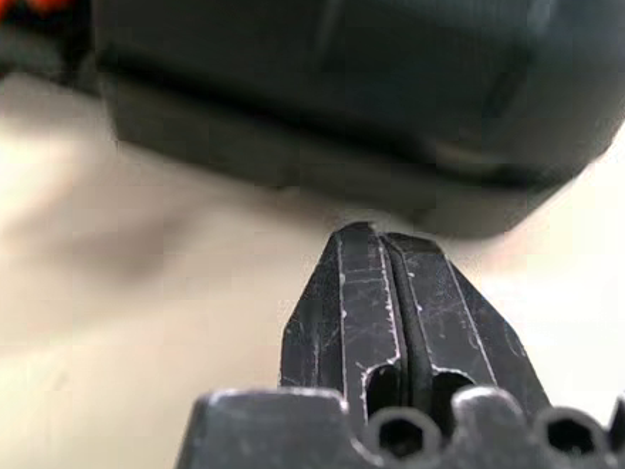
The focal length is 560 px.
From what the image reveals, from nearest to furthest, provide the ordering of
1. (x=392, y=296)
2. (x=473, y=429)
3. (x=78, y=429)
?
1. (x=473, y=429)
2. (x=392, y=296)
3. (x=78, y=429)

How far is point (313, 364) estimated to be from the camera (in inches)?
2.44

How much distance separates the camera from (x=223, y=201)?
0.119 m

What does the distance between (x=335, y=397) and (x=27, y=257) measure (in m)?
0.082

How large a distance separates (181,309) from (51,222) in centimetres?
3.2

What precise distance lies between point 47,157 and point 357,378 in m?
0.091

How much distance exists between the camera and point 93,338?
105mm

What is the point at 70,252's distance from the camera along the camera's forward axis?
0.366ft

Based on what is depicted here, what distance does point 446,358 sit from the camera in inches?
2.38

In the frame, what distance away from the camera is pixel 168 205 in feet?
0.386

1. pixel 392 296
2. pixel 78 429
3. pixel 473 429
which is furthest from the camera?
pixel 78 429

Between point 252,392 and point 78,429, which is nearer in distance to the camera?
point 252,392

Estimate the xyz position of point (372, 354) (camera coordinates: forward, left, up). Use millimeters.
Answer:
(61, -7, -13)

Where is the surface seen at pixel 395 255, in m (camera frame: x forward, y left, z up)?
(0.078, -0.012, -0.003)

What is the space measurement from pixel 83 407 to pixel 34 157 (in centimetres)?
5.3

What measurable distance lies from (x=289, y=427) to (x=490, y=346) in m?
0.027

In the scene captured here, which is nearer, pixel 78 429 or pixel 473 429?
pixel 473 429

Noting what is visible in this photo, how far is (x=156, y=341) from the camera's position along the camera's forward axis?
106 mm

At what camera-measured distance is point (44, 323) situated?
10.5cm

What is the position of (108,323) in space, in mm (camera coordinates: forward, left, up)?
(106, 38, -17)

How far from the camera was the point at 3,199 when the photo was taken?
11.5cm

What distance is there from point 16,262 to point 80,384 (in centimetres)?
2.8
